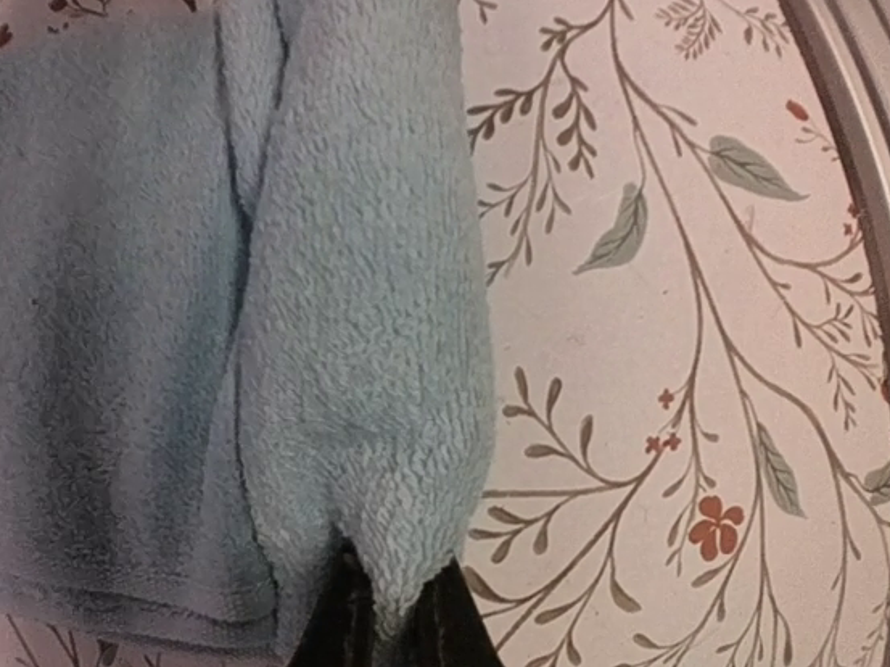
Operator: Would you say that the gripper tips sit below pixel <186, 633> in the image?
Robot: no
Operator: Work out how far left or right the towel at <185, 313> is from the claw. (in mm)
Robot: 45 left
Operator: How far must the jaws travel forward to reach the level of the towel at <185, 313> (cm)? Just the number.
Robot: 3.6
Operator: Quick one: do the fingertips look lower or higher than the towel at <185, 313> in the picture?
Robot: lower
